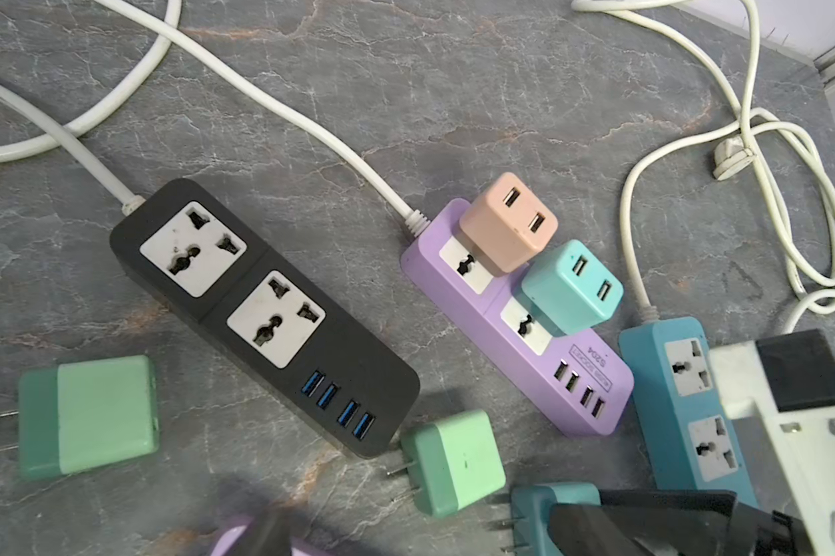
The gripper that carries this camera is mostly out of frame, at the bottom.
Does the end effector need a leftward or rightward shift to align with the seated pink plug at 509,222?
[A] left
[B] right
[B]
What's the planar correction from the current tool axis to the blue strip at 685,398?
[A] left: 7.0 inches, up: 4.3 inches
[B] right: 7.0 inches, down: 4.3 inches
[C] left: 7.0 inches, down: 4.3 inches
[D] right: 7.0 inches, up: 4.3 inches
[B]
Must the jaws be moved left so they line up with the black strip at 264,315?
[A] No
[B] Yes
[B]
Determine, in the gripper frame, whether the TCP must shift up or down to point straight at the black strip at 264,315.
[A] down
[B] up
[A]
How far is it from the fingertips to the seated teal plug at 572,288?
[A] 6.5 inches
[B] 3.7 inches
[A]
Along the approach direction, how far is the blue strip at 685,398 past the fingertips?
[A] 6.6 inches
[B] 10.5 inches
[A]
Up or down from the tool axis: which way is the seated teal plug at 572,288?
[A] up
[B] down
[B]
